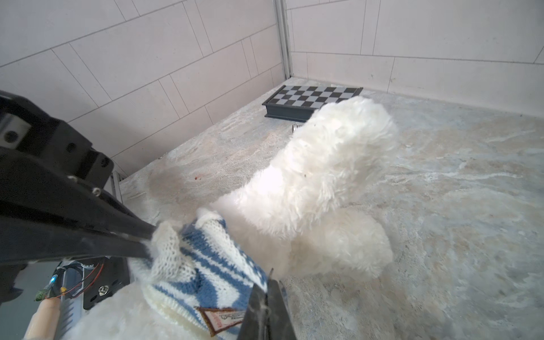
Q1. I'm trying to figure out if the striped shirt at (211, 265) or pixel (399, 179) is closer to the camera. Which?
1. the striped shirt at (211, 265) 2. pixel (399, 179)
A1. 1

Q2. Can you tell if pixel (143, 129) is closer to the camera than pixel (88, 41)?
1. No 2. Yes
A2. 1

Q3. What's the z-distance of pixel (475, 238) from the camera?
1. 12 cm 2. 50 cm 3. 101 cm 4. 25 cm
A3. 4

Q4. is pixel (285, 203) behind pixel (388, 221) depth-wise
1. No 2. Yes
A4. 1

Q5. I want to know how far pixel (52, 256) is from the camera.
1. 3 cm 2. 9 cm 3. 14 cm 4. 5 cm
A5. 2

